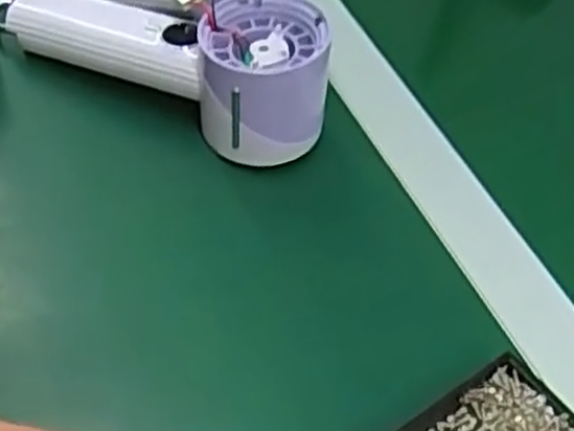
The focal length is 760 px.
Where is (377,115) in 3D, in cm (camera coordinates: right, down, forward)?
(5.6, -6.3, 51.6)

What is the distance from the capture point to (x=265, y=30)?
0.390 meters

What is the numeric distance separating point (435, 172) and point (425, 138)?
3.0 cm

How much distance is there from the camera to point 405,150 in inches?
21.43

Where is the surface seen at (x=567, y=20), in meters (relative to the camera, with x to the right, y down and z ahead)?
(0.214, -0.150, 0.655)

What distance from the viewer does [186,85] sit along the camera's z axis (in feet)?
1.295

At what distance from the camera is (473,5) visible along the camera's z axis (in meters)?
0.611

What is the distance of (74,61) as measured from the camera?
41.6 centimetres

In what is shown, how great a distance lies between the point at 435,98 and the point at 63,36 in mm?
384

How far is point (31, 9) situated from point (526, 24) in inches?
15.65

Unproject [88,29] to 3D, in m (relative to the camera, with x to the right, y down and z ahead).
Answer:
(-0.104, -0.097, 0.398)

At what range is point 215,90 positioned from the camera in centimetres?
37.3

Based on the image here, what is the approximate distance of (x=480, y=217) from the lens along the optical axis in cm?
58.3

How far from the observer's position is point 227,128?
0.384 metres

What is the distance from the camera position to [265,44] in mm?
381

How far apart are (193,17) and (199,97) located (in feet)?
0.128

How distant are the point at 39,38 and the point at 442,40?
1.094 feet
